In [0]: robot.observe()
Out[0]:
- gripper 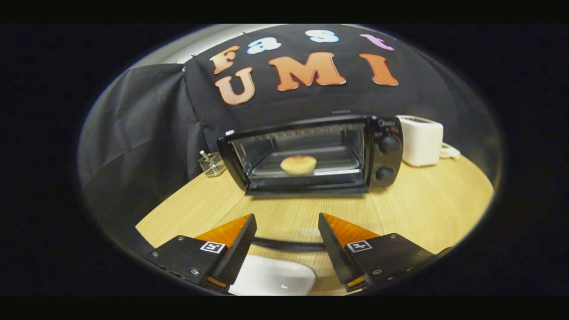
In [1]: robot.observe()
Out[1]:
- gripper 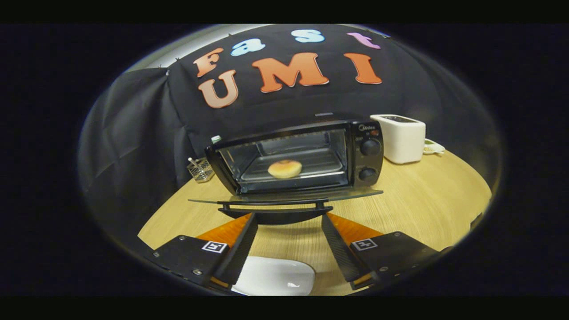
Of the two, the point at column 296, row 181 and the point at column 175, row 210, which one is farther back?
The point at column 175, row 210, I'd say.

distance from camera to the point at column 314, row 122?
Estimated at 9.7 in.

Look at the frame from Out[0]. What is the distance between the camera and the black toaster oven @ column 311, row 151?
That's 16.5 in.

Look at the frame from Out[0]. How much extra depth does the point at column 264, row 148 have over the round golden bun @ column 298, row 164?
The point at column 264, row 148 is 5.6 in farther back.

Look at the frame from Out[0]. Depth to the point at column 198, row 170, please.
The point at column 198, row 170 sits about 36.1 in away.

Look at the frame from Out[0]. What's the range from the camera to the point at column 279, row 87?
26.7 in or so.

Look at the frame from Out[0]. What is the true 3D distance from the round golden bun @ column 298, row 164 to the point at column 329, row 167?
The distance is about 2.4 in.

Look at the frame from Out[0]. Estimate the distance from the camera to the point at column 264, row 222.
9.9 in from the camera.

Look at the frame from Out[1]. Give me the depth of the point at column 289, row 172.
Estimated at 11.4 in.

